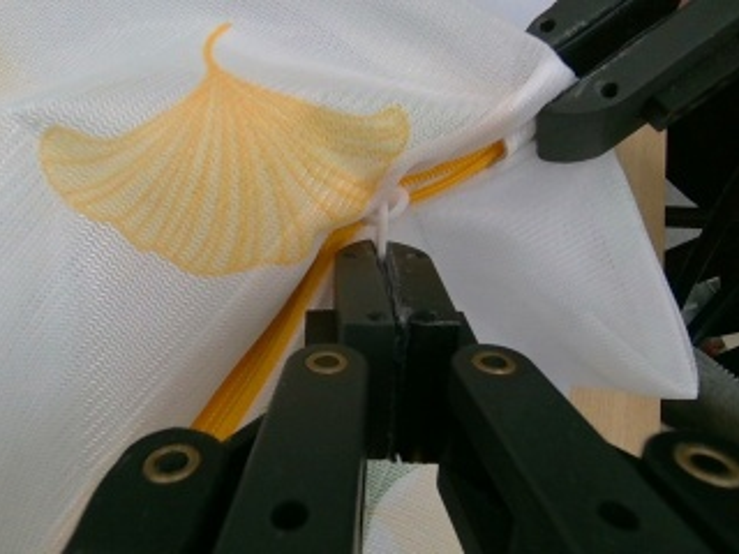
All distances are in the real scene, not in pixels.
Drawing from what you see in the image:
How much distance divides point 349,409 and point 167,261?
53 mm

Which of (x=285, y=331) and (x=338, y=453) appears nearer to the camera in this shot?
(x=338, y=453)

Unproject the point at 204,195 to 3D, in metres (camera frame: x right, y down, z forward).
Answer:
(-0.033, -0.017, 0.099)

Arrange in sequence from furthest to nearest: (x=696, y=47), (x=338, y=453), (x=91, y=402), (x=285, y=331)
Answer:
1. (x=696, y=47)
2. (x=285, y=331)
3. (x=91, y=402)
4. (x=338, y=453)

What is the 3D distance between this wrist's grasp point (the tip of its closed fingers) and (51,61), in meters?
0.10

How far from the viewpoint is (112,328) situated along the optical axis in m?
0.09

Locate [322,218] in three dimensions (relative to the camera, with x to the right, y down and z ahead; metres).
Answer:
(-0.010, -0.012, 0.105)

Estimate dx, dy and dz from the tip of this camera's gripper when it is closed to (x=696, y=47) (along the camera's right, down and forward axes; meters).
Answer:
(0.083, -0.061, 0.023)

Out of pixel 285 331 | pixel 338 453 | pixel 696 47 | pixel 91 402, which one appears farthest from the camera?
pixel 696 47

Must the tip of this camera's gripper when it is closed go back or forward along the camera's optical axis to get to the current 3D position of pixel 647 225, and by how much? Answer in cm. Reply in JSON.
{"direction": "forward", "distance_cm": 15.4}

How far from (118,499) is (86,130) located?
73 millimetres

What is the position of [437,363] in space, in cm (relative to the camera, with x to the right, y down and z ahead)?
(1.1, 1.4, 8.1)

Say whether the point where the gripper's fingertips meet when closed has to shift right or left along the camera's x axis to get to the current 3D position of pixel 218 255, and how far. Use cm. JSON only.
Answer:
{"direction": "left", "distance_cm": 3.1}

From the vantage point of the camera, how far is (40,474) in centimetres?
9.5

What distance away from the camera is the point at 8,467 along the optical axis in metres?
0.09

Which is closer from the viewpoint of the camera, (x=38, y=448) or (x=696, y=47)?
(x=38, y=448)

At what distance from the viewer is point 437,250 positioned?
0.14 m

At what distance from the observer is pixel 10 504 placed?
0.09 metres

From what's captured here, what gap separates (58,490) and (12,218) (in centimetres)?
5.5

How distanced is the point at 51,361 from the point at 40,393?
0.01 metres

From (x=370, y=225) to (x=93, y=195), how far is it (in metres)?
0.06

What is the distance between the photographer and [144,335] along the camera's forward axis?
9.1 centimetres

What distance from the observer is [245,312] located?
10.0cm

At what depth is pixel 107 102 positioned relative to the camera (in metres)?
0.10

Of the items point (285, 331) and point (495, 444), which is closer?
point (495, 444)

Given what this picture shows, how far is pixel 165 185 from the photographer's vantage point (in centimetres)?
9.7
